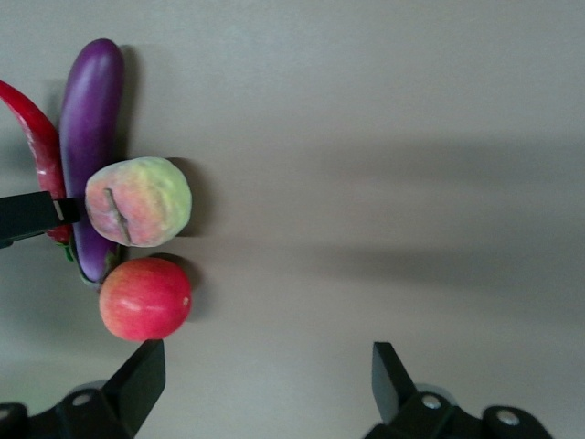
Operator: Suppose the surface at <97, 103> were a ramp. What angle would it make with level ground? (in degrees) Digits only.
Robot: 48
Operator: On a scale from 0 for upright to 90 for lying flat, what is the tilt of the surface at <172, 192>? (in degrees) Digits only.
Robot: 14
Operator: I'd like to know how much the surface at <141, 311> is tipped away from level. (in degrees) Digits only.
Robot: 28
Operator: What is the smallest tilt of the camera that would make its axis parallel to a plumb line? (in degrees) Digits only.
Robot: 23
